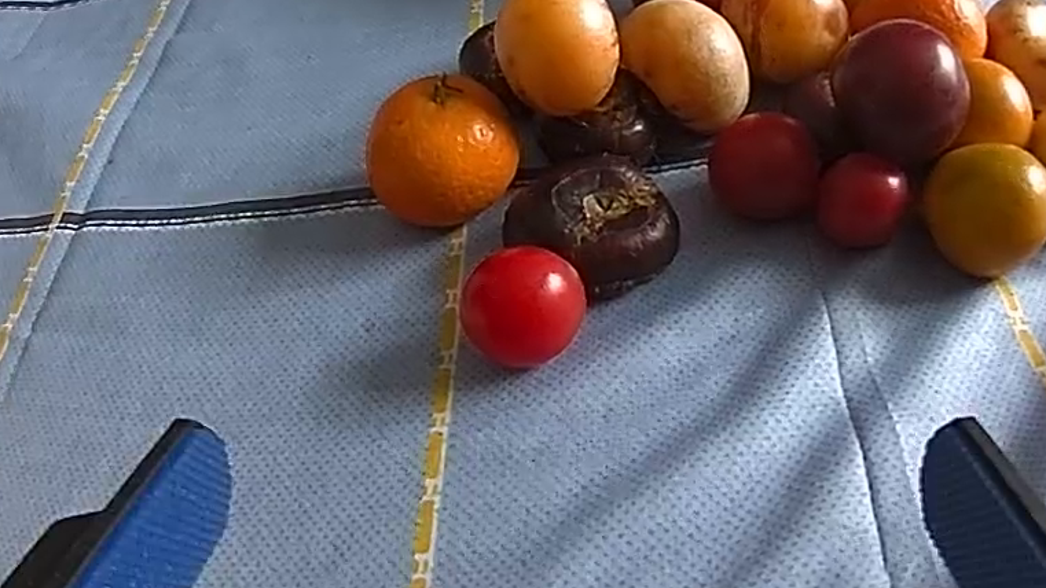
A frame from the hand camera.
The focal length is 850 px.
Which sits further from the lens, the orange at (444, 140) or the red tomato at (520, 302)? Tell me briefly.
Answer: The orange, by depth.
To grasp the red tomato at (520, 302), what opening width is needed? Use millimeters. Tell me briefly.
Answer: Just about 31 mm.
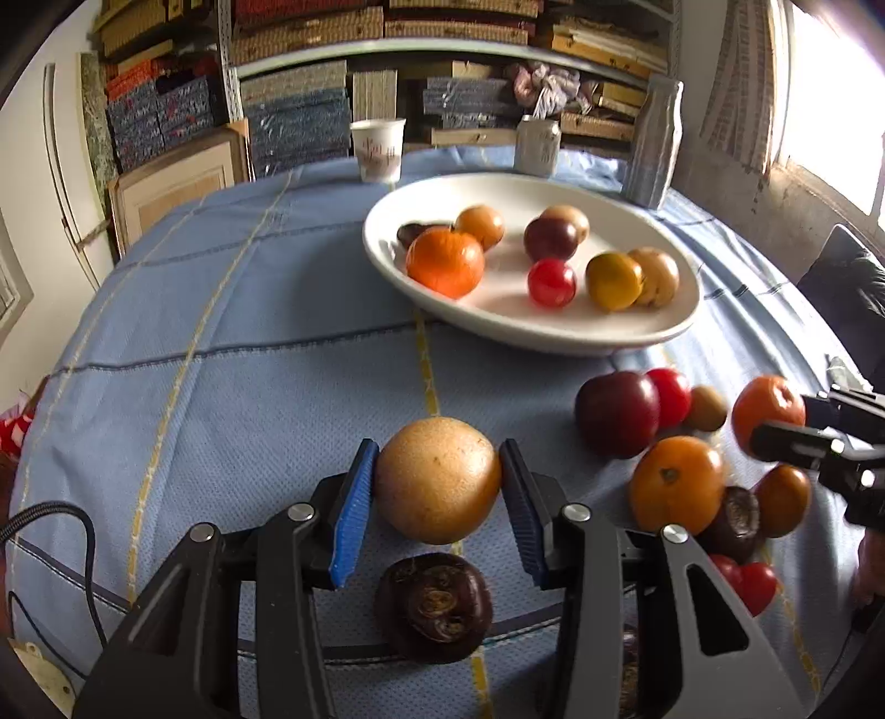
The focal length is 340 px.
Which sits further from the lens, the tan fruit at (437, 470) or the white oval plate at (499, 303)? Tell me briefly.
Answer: The white oval plate, by depth.
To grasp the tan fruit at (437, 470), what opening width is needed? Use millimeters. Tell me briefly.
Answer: Just about 41 mm.
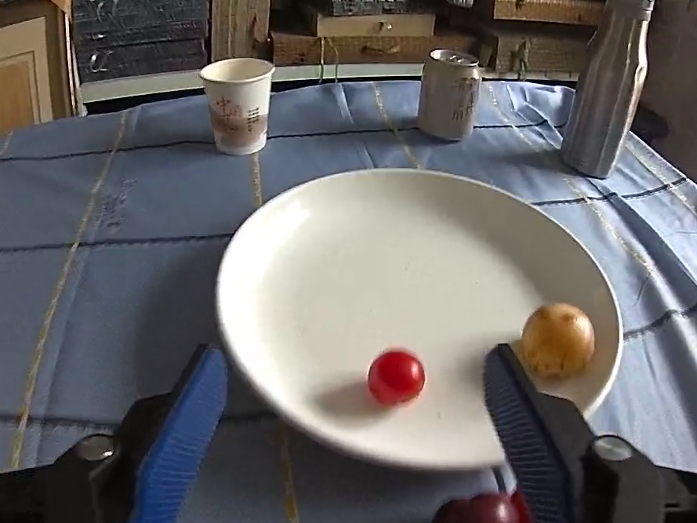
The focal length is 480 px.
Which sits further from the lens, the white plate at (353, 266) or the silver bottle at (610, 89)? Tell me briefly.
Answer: The silver bottle, by depth.
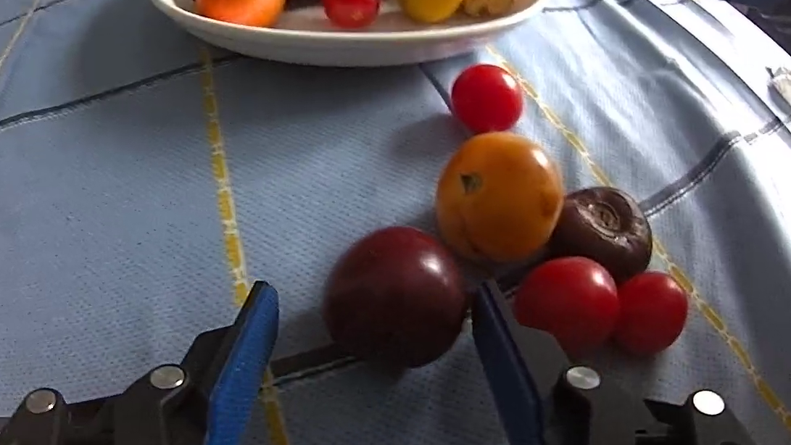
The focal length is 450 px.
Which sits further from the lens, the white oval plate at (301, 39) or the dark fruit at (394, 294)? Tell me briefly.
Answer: The white oval plate, by depth.
